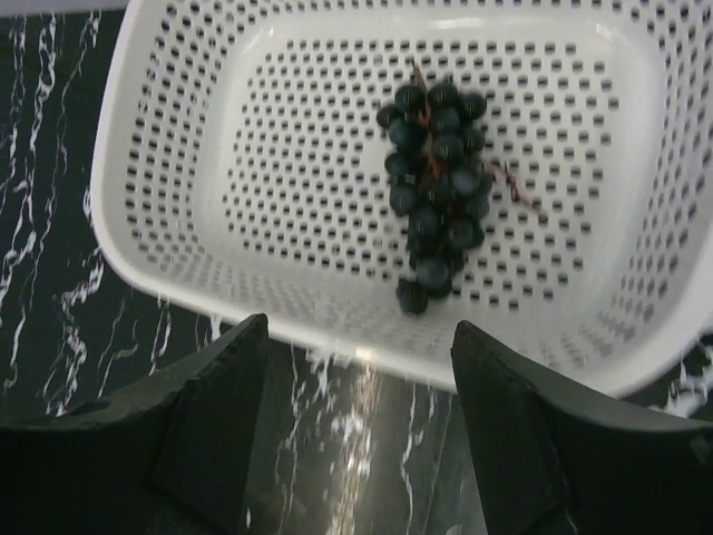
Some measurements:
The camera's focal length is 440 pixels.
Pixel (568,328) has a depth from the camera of two hundred forty-six millimetres.
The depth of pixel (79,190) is four hundred twenty-six millimetres.
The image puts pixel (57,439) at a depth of forty-nine millimetres.
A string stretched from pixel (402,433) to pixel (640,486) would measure two hundred fifty-one millimetres.
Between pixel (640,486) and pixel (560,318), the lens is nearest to pixel (640,486).
